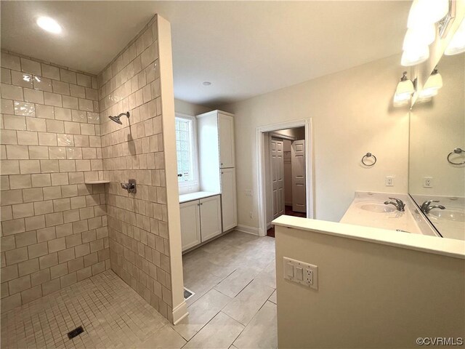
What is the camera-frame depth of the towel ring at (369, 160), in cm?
226.6
